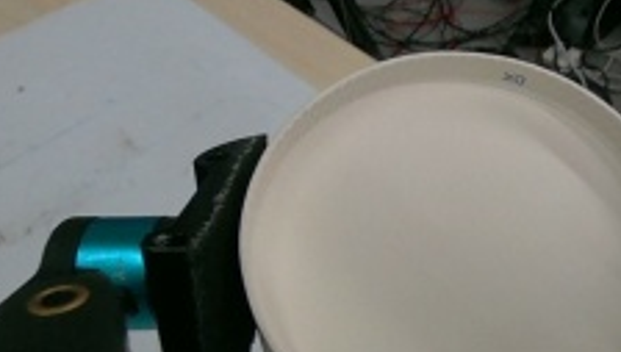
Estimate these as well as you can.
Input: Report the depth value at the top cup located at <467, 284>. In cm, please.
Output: 8 centimeters or so.
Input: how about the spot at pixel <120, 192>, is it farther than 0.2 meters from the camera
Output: yes
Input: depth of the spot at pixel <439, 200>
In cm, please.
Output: 9 centimeters.
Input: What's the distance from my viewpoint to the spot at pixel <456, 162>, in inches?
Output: The depth is 4 inches.
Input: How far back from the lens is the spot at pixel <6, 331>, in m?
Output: Depth: 0.07 meters.
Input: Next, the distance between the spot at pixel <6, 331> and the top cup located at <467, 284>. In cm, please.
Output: I get 6 centimeters.
